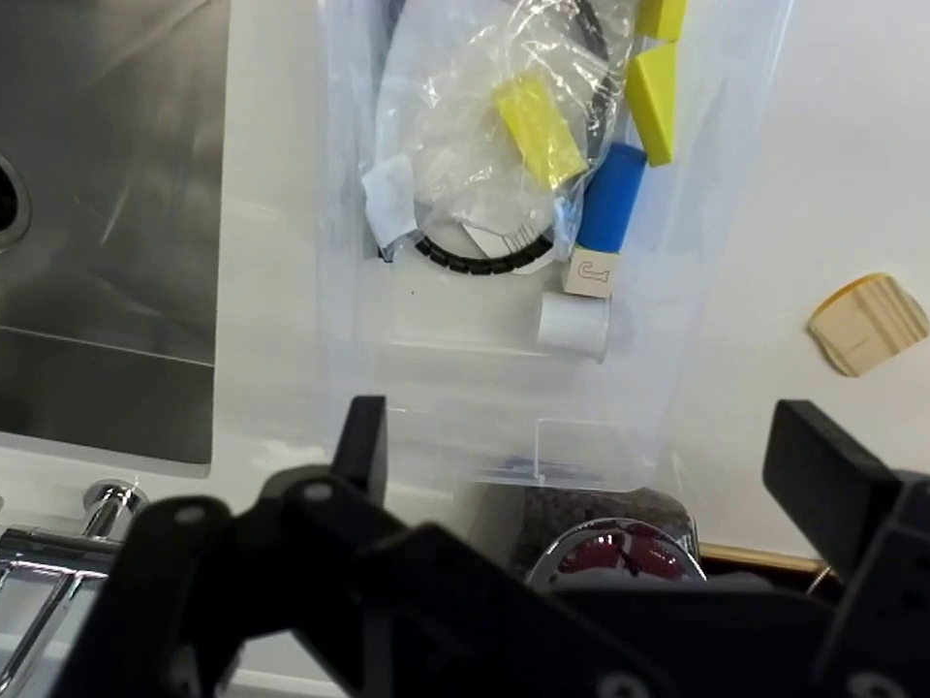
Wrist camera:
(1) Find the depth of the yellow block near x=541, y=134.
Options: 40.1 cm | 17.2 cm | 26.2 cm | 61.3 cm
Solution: 40.1 cm
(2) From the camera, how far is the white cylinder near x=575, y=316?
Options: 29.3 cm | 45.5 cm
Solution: 45.5 cm
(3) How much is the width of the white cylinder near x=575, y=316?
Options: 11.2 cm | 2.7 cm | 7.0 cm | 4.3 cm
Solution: 4.3 cm
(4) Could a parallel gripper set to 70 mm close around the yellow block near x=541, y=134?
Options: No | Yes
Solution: Yes
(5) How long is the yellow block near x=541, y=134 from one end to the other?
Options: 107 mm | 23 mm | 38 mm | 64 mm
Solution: 64 mm
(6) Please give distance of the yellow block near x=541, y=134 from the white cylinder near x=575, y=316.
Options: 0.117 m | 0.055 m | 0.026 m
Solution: 0.117 m
